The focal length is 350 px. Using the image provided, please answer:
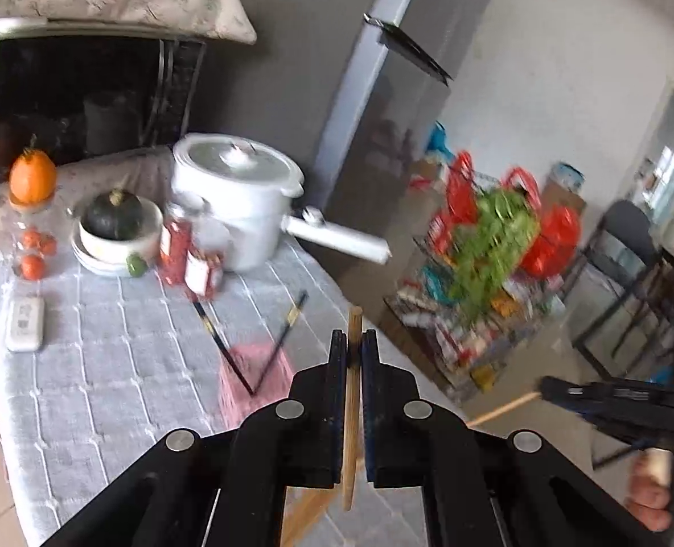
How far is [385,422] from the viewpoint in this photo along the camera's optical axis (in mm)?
80

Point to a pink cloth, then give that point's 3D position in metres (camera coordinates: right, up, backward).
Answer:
(249,385), at (-0.094, -0.118, -0.351)

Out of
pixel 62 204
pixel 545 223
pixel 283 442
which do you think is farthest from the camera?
pixel 545 223

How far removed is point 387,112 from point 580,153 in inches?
90.18

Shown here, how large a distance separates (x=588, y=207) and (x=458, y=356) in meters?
2.429

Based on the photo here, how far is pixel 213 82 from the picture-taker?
2.614ft

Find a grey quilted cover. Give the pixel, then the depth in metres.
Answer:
(129, 339), 0.416 metres

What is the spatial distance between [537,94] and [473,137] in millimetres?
663

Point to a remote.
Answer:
[25, 322]

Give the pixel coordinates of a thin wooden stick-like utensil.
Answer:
[352, 396]

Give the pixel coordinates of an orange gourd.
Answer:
(33, 177)

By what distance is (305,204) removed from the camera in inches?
31.80

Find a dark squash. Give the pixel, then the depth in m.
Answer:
(118, 226), 0.463 m

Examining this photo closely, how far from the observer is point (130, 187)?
2.179ft

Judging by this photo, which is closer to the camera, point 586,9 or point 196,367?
point 196,367

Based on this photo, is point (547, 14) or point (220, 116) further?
point (547, 14)

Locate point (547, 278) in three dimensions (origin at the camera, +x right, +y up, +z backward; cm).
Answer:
(44.4, -1.5, -64.9)

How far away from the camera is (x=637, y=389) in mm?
146

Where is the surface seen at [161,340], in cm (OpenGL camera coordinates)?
(-24.3, -9.4, -44.0)

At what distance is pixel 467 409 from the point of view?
939 millimetres

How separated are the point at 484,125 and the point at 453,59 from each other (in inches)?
65.74

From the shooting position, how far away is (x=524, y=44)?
2051 millimetres

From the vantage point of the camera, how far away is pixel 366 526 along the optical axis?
0.319 meters
